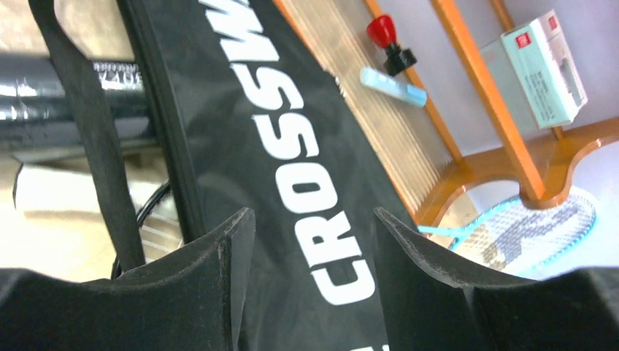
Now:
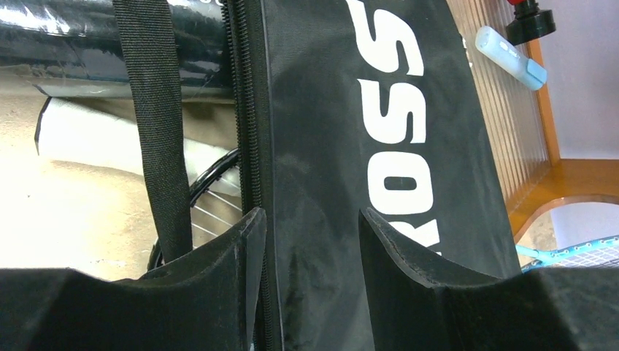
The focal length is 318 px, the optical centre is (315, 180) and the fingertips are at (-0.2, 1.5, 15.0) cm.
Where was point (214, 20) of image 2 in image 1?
[138, 94]
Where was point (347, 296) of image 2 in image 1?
[278, 293]
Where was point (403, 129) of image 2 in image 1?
[297, 146]
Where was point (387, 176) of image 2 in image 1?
[293, 184]
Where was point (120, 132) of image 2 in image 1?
[78, 182]
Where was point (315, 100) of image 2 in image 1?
[221, 135]
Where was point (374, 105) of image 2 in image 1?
[269, 132]
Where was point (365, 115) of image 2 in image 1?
[263, 140]
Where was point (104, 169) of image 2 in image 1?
[68, 215]
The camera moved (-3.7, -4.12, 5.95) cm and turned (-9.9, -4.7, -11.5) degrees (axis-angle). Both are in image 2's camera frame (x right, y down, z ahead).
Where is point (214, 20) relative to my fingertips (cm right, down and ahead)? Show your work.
Match in image 1: (138, 94)
Lens distortion: small, but the parallax is too slight for a reliable depth
Depth ≈ 14.0 cm
Right of the camera = (x - centre x) * depth / focal length = (214 - 315) * 14.0 / 318 = -4.4 cm
Down from the camera = (y - centre y) * depth / focal length = (20 - 180) * 14.0 / 318 = -7.0 cm
Offset = (right, down, depth) - fingertips = (-4.4, -7.0, 14.0) - (-0.2, 1.5, 15.0) = (-4.2, -8.5, -1.0) cm
Would closing now pinch that exact spot? no
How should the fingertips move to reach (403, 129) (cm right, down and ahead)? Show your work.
Match in image 1: (297, 146)
Lens distortion: small
Without the rotation = (297, 146) rotated by (9.9, 4.7, 11.5) degrees = (336, 89)
Shift in x = 336 - 403 = -67 px
Pixels from centre = 336 - 315 = 21 px
Depth = (focal length * move right - pixels from centre * move ahead) / shift = (318 * (-3.7) - 21 * 5.95) / (-67) = (-1176.6 - 124.95) / (-67) = -1301.55 / (-67) = 19.4 cm
Right of the camera = (x - centre x) * depth / focal length = (403 - 315) * 19.4 / 318 = 5.4 cm
Down from the camera = (y - centre y) * depth / focal length = (129 - 180) * 19.4 / 318 = -3.1 cm
Offset = (right, down, depth) - fingertips = (5.4, -3.1, 19.4) - (-0.2, 1.5, 15.0) = (5.6, -4.6, 4.4) cm
Would closing now pinch that exact spot? no
